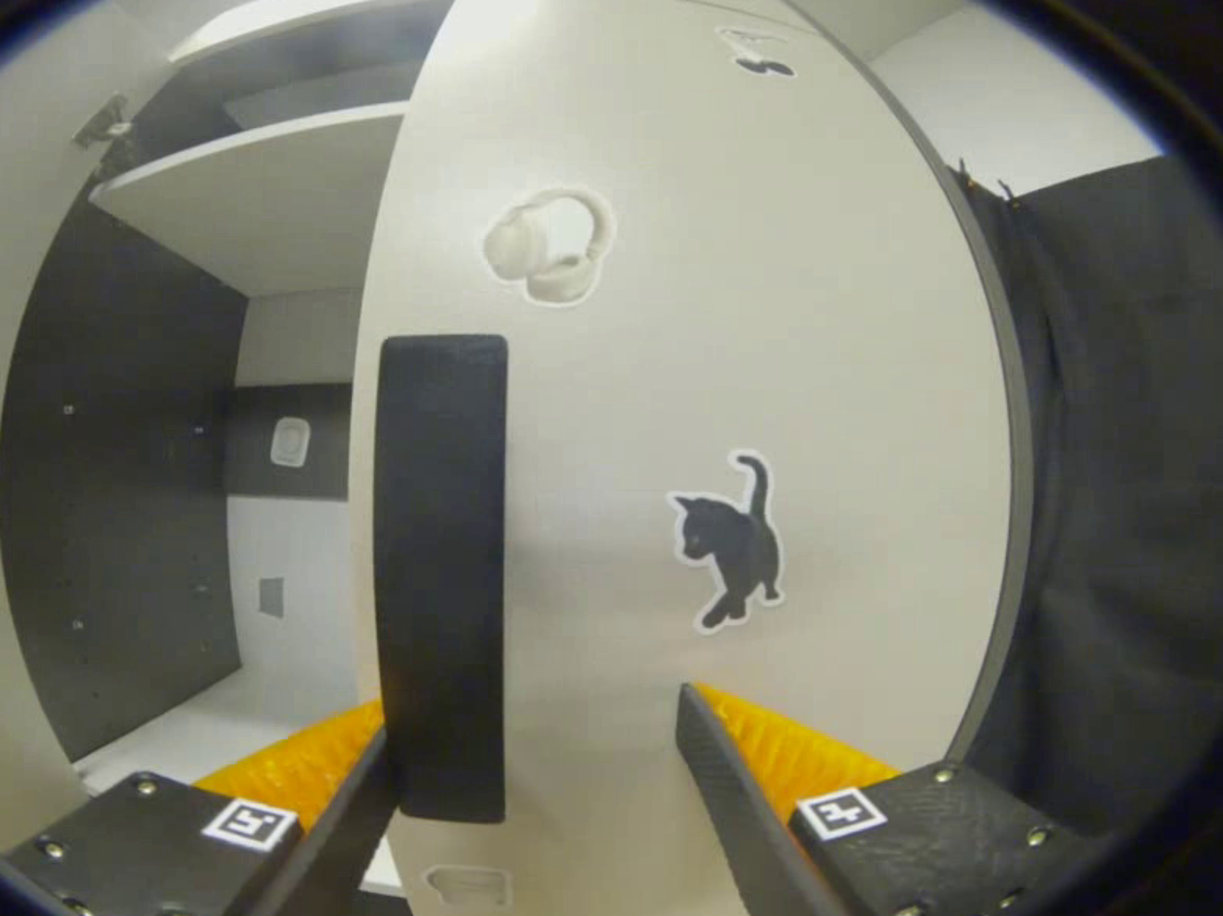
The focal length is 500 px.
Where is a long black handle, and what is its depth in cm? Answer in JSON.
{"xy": [444, 372], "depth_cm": 10.5}
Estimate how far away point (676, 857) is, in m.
0.137
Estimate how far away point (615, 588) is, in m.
0.137
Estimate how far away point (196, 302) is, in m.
0.313
